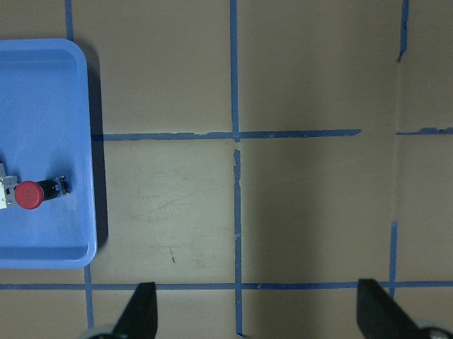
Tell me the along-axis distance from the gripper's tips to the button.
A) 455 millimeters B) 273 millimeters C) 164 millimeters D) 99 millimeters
B
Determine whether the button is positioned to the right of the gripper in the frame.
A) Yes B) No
B
